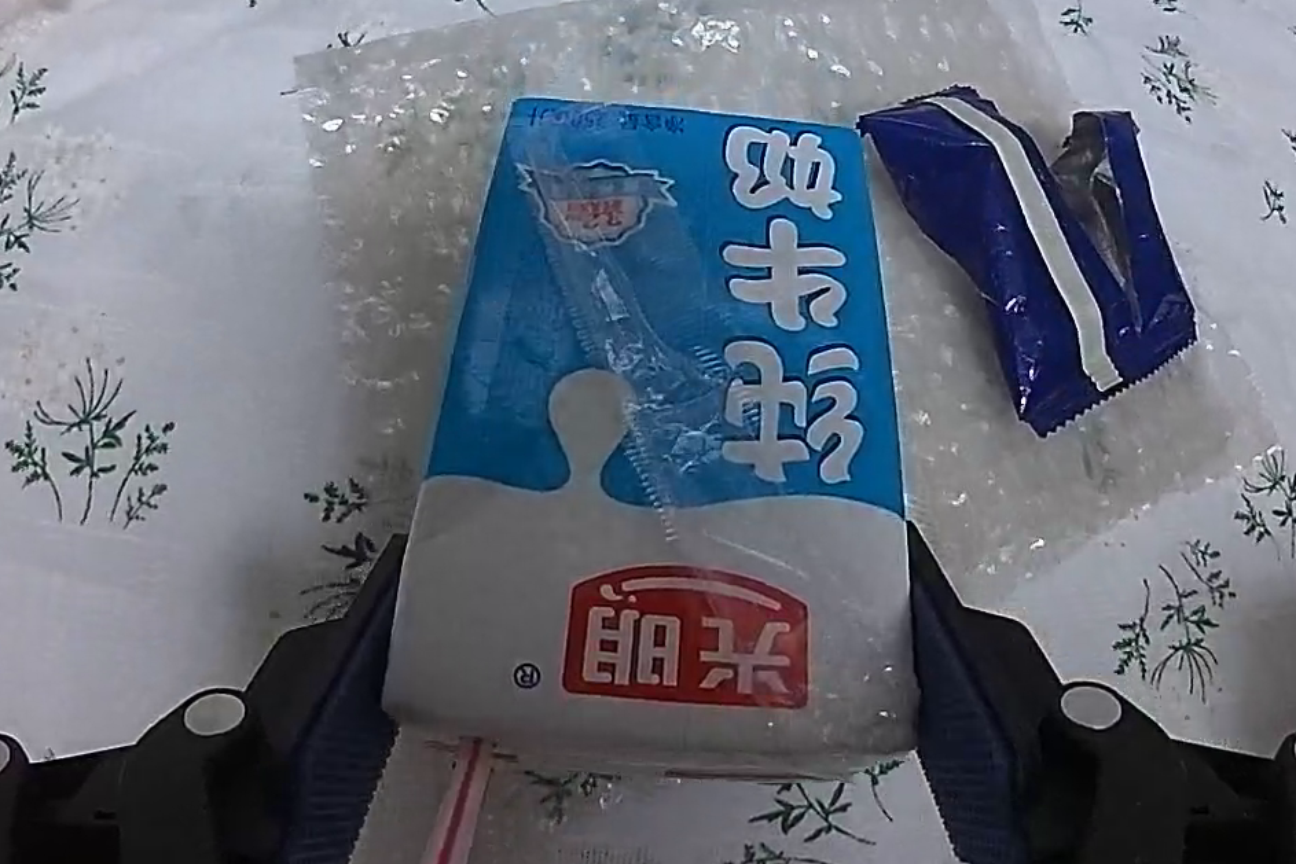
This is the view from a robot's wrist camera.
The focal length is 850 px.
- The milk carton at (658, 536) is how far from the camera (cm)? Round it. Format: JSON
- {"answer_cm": 10}
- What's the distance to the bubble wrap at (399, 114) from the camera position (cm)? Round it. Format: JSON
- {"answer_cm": 20}
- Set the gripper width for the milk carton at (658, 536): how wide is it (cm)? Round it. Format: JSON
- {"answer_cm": 6}
